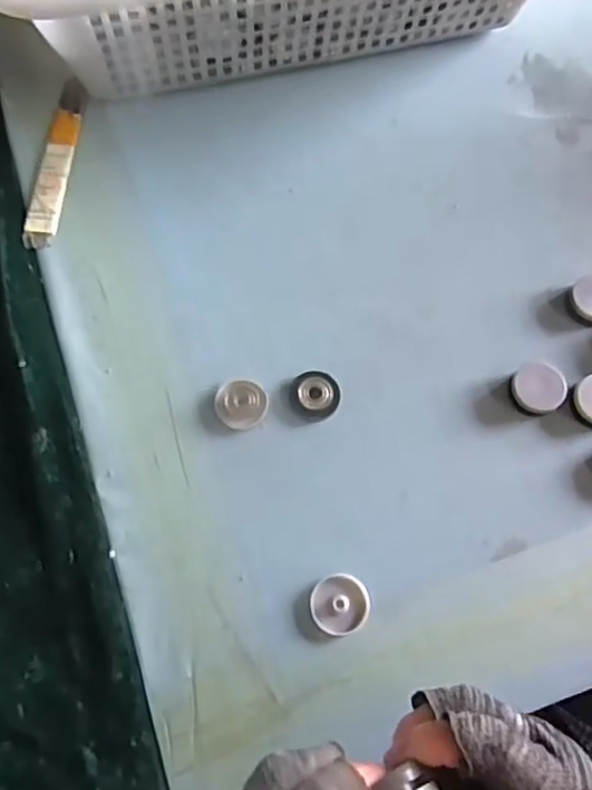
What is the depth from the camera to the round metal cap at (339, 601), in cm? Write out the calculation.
Edge pixels: (339, 573), (339, 638)
Physical size across the view ≈ 3.8 cm
Size in the image = 638 − 573 = 65 px
Focal length ≈ 670 px
Distance = focal length × physical size / size in the image = 670 × 3.8 / 65 = 39.2 cm
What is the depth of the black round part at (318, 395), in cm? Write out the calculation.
Edge pixels: (290, 395), (340, 395)
Physical size across the view ≈ 3.2 cm
Size in the image = 340 − 290 = 50 px
Distance = focal length × physical size / size in the image = 670 × 3.2 / 50 = 42.9 cm
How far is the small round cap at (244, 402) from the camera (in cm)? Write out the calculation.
Edge pixels: (213, 403), (269, 403)
Physical size across the view ≈ 3.5 cm
Size in the image = 269 − 213 = 56 px
Distance = focal length × physical size / size in the image = 670 × 3.5 / 56 = 41.9 cm
